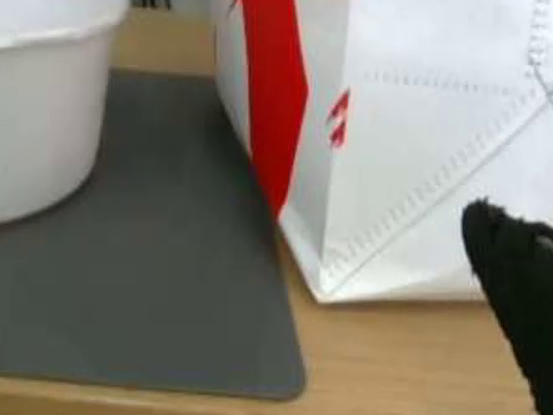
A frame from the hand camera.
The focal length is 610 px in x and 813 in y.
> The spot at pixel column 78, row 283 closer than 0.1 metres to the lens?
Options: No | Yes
No
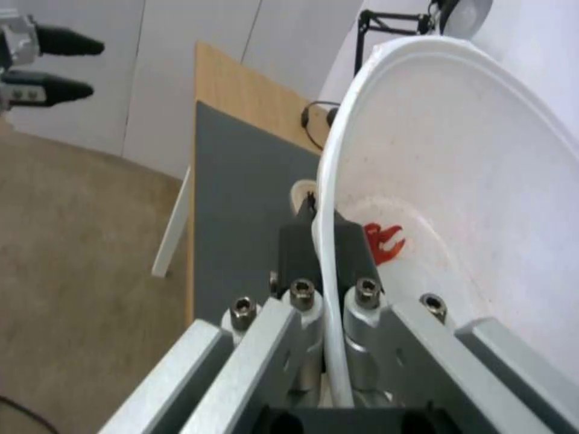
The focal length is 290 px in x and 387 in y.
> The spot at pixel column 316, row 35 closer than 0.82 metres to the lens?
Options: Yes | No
No
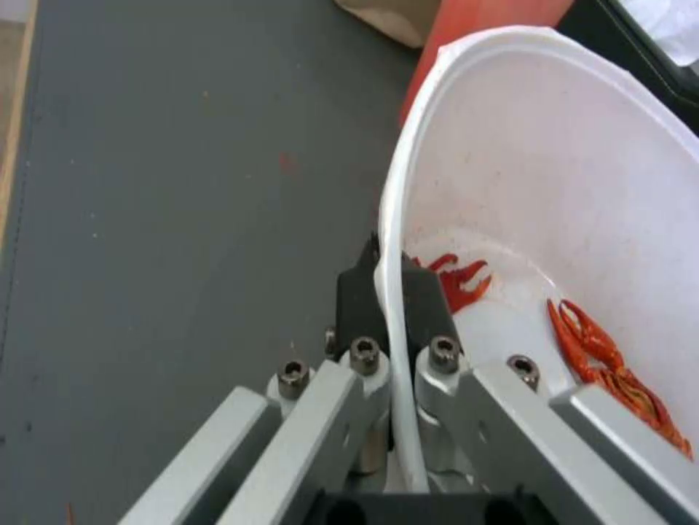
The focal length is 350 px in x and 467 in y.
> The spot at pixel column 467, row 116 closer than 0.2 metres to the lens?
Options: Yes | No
Yes
